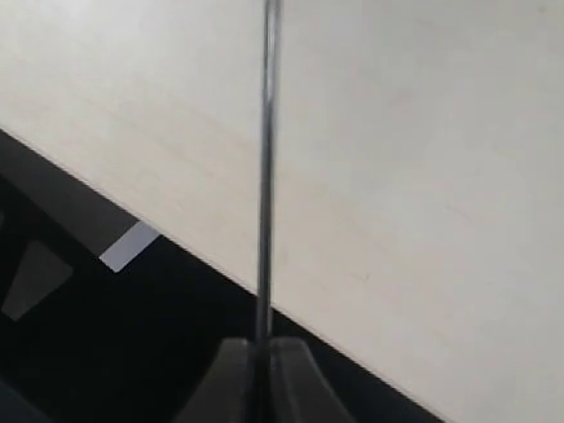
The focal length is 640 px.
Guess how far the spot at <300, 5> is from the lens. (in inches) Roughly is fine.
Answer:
8 inches
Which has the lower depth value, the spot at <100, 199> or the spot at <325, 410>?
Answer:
the spot at <325, 410>
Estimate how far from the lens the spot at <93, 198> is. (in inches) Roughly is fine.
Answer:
12 inches
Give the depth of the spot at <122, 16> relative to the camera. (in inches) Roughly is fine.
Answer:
8 inches
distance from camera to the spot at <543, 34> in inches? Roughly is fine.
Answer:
7 inches
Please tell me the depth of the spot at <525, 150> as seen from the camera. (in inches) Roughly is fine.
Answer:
7 inches
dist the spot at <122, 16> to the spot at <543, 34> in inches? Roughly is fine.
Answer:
5 inches
